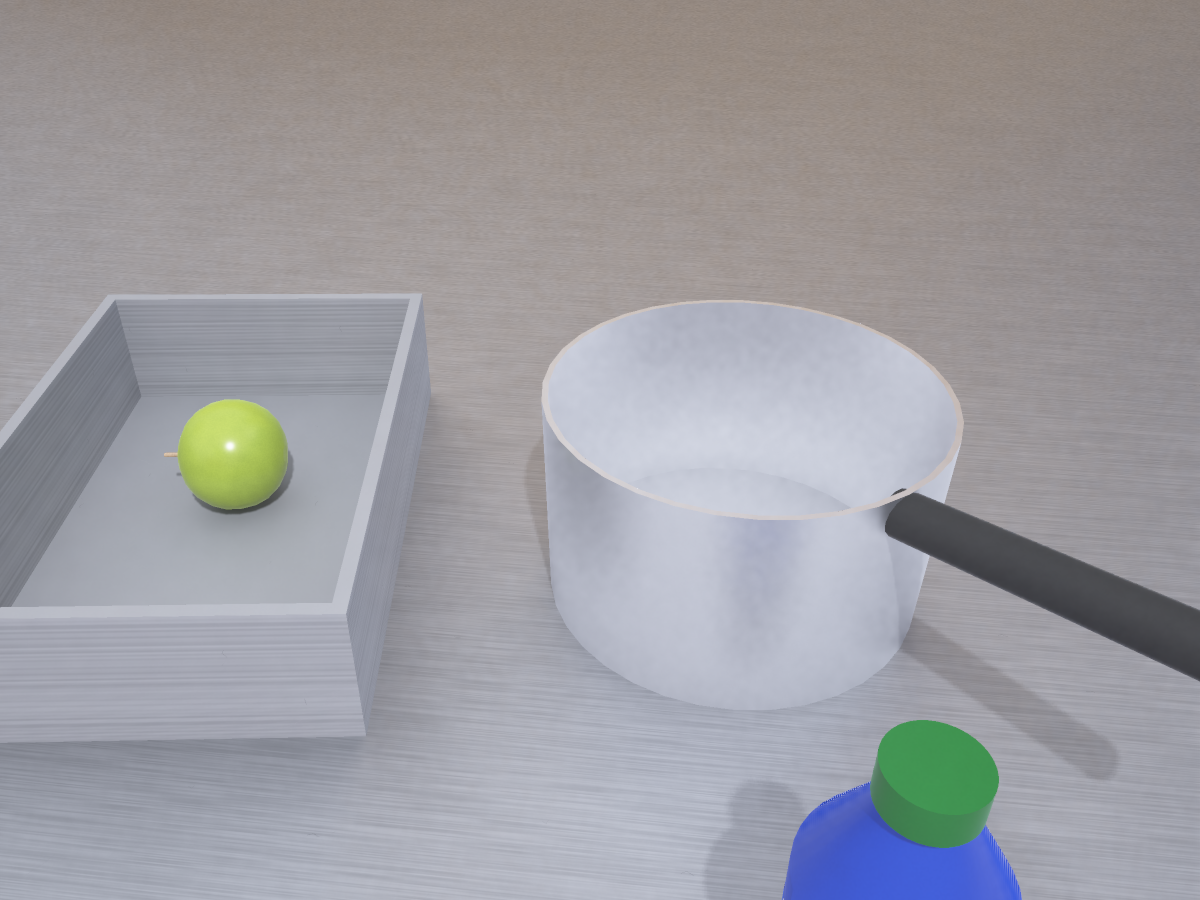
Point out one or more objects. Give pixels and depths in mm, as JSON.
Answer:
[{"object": "pot", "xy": [778, 450], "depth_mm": 637}]

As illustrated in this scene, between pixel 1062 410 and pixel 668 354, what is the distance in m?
0.30

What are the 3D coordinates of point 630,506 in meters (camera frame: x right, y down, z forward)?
(0.013, 0.024, 0.450)

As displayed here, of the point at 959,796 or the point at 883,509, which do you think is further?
the point at 883,509

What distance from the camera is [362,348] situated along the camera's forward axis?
0.70 meters

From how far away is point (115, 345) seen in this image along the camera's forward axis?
67.5 cm

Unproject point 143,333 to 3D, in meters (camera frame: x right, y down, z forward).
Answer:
(-0.296, -0.076, 0.689)

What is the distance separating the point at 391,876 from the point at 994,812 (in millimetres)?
253

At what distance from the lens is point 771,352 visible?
0.60 m

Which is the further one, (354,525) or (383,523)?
(383,523)

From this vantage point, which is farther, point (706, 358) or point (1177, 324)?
point (1177, 324)

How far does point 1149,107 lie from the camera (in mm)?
1307

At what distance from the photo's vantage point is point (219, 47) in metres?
1.49

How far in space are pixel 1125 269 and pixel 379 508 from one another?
705 millimetres

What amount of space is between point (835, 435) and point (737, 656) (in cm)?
18.3

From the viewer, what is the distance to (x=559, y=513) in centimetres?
50.5

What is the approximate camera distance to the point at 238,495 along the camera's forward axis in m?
0.59

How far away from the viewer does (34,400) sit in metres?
0.57
